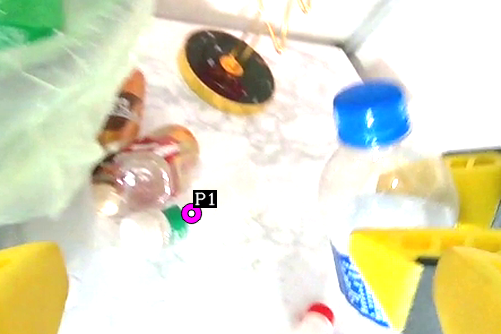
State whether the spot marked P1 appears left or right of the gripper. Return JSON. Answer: {"answer": "left"}
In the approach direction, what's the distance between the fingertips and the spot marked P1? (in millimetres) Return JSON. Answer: {"answer_mm": 261}
